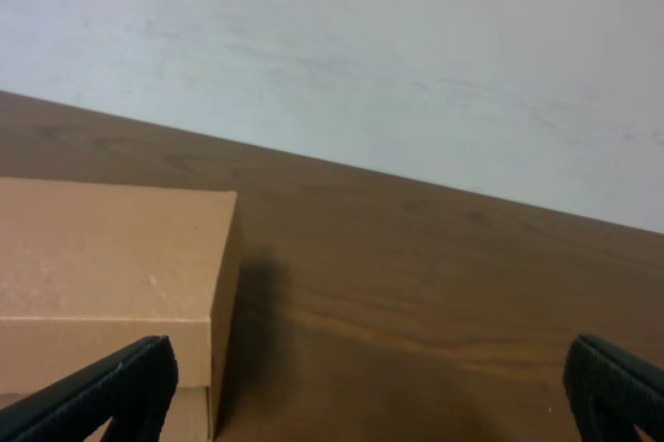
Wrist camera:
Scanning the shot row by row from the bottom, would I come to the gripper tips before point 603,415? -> No.
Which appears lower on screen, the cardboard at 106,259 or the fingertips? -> The fingertips.
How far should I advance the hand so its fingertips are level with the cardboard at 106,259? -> 10.6 cm.
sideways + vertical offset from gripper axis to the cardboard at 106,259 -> Left by 13.5 cm / down by 3.4 cm.
